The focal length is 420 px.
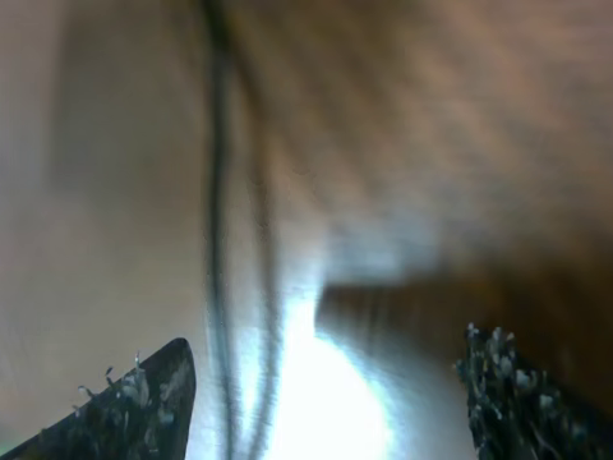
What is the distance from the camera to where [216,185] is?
0.459 feet

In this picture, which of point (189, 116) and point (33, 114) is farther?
point (33, 114)

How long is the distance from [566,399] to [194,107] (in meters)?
0.133

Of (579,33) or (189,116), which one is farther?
(189,116)

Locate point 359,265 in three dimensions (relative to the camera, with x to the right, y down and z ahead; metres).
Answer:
(0.015, 0.010, 0.113)

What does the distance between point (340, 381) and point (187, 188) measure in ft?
0.271

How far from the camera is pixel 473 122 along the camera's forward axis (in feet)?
0.320

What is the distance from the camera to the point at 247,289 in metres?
0.134

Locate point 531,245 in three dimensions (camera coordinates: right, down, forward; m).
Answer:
(0.051, 0.004, 0.092)

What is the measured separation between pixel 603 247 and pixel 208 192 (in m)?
0.112

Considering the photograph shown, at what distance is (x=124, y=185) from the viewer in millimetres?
164

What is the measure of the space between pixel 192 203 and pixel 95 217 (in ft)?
0.185

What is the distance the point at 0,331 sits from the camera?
8.61 inches

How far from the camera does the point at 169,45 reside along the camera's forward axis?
15.0 centimetres

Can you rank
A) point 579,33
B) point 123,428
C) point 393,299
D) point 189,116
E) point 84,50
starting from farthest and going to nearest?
point 84,50, point 189,116, point 393,299, point 579,33, point 123,428

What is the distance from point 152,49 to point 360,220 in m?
0.106

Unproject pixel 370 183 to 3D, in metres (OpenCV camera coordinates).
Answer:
(0.017, -0.013, 0.111)

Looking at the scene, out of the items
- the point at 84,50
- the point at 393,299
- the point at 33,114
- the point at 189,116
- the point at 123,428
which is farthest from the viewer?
the point at 33,114

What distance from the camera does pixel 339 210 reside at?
11.6cm

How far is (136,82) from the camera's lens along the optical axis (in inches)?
6.30

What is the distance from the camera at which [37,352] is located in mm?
200

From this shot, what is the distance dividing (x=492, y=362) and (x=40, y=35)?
0.750ft

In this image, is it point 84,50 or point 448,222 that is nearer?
point 448,222
